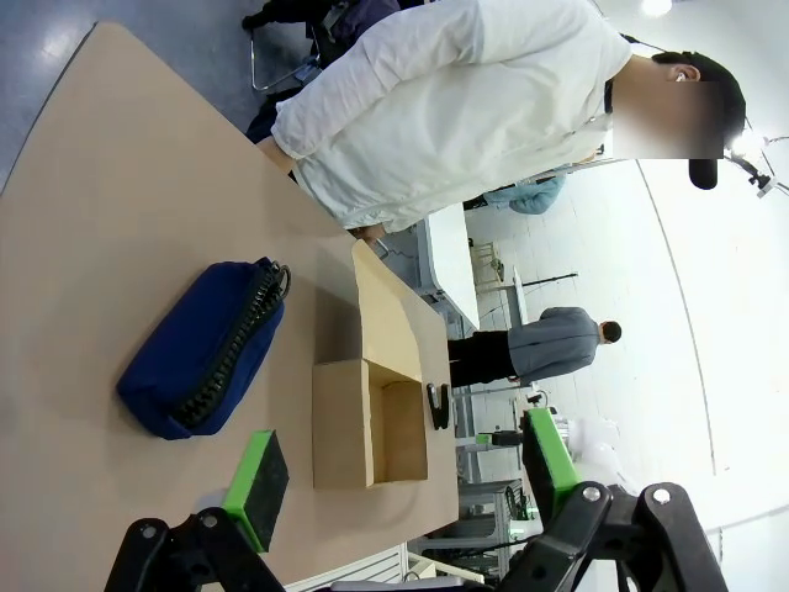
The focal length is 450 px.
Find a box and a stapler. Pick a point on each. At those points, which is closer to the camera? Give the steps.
Box: pixel (339, 426), depth ~ 60.4 cm
Stapler: pixel (437, 405), depth ~ 111.2 cm
Depths: 60.4 < 111.2
Answer: box
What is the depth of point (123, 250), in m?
0.371
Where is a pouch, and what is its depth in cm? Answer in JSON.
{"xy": [202, 352], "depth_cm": 35.7}
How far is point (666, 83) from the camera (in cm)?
61.7
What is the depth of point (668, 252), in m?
4.074
